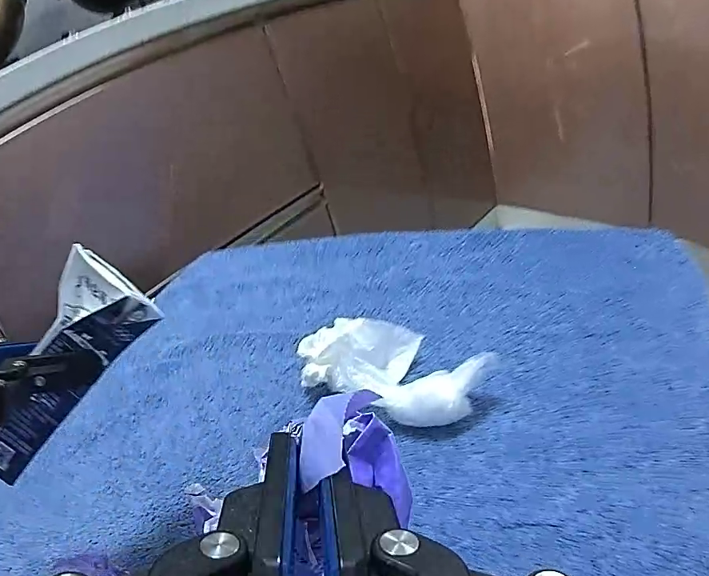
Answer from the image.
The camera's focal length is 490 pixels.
Taking depth into account, point (9, 266) and the white wad at (436, 395) are 52.8 cm apart.
Taking depth into account, the towel at (592, 375) and the crumpled white tissue at (360, 355) are 16.4 cm apart.
Taking depth into account, point (114, 436) and point (476, 287) are 34.1 cm apart.
Taking depth into account, point (599, 203) and point (124, 559) are 121.4 cm apart.
